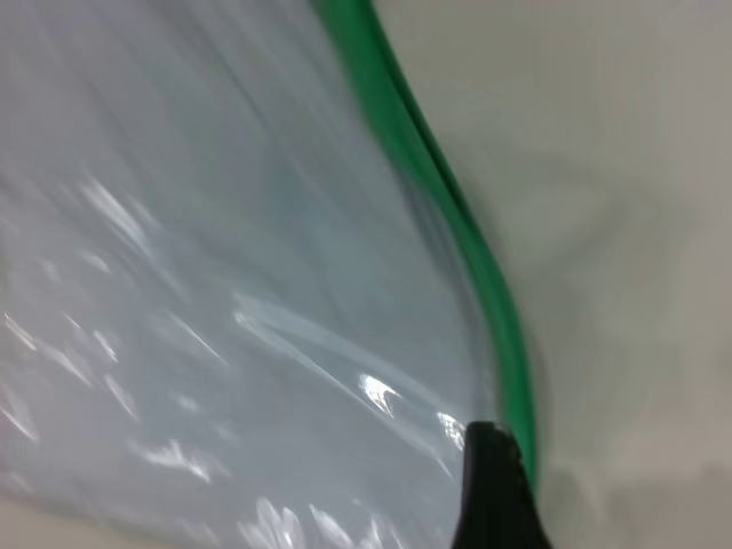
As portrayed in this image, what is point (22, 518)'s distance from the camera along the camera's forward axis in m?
0.288

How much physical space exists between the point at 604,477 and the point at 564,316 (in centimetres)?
5.6

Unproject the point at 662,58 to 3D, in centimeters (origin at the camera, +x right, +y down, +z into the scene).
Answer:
(10.5, -7.7, 24.3)

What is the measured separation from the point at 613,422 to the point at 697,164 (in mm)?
93

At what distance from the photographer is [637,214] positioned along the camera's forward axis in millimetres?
245

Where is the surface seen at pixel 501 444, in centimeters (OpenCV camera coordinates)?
(2.3, 2.6, 11.2)

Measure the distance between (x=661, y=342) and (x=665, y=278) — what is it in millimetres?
22

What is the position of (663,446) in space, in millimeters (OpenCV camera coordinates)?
(103, 56, 237)

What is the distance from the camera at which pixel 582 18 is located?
9.91 inches

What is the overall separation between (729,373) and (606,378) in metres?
0.039

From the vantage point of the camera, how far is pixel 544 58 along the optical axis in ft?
0.828

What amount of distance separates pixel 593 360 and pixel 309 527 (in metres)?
0.118

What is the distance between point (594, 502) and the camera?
23.9cm

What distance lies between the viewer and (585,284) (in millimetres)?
250

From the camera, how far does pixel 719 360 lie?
238mm

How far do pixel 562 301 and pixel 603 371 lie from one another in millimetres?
28

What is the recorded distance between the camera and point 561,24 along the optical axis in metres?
0.253

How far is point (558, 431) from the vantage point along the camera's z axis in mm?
245
